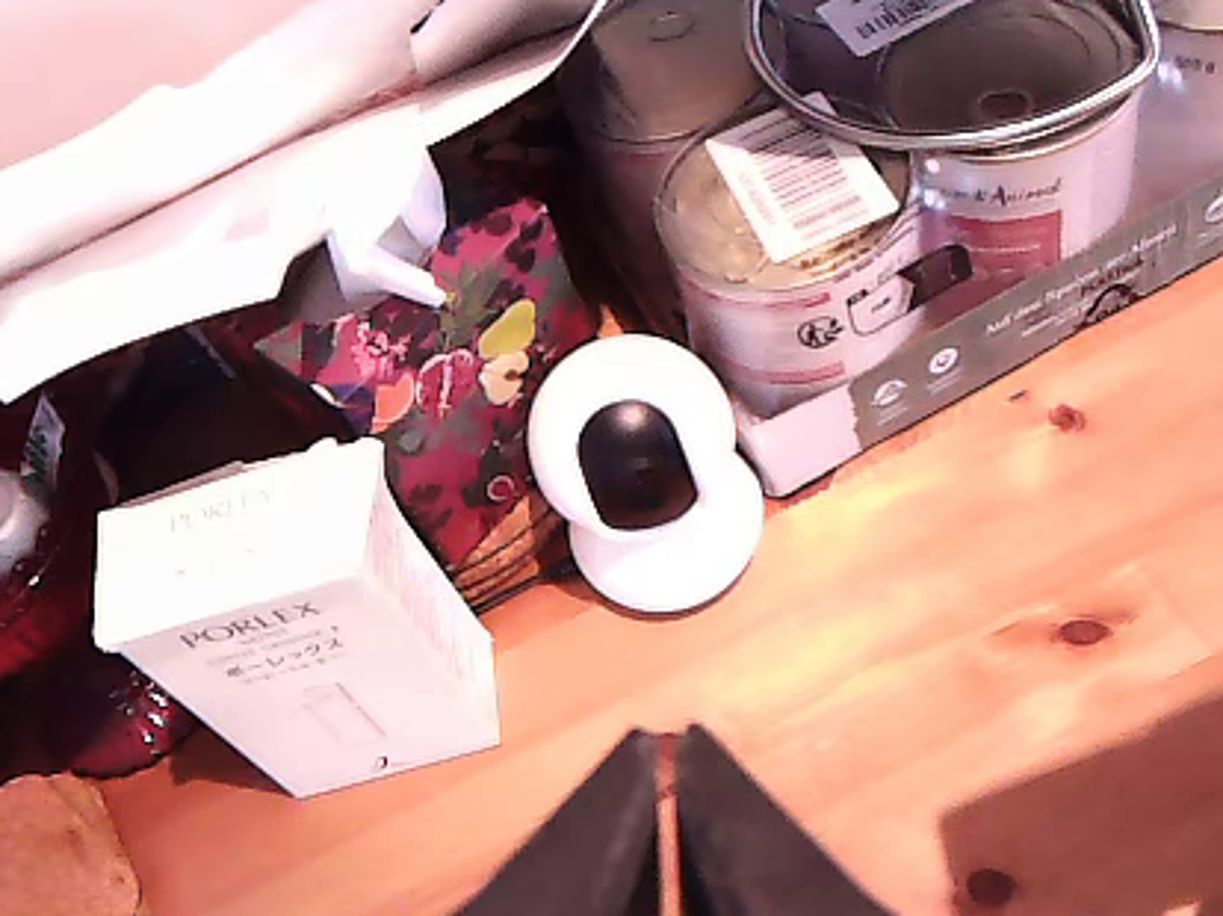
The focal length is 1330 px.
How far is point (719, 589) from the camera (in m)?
0.551
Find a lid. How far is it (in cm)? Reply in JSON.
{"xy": [1029, 48], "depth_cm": 51.4}
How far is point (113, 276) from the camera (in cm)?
39.8
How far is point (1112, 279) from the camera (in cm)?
55.8
